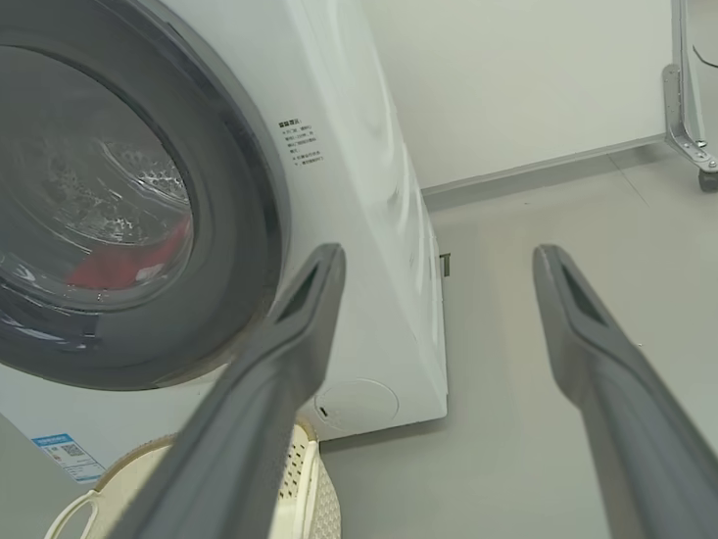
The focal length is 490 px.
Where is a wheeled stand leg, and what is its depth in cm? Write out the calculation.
Position in the image: (678, 137)
Edge pixels: (663, 81), (713, 191)
Apparent span = sqrt((713 - 663)**2 + (191 - 81)**2) = 121 px
Actual span ~ 24.2 cm
Depth = focal length * actual span / apparent span = 490 * 24.2 / 121 = 98.0 cm
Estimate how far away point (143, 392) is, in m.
0.59
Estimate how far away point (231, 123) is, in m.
0.38
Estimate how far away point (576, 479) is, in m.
0.53
